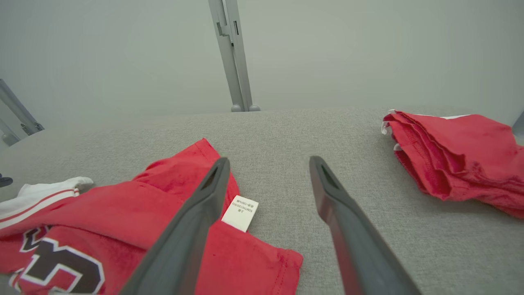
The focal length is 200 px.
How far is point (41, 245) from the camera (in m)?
0.144
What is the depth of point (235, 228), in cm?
19.1
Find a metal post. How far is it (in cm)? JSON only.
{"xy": [233, 53], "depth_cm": 63.3}
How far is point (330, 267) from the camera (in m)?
0.172
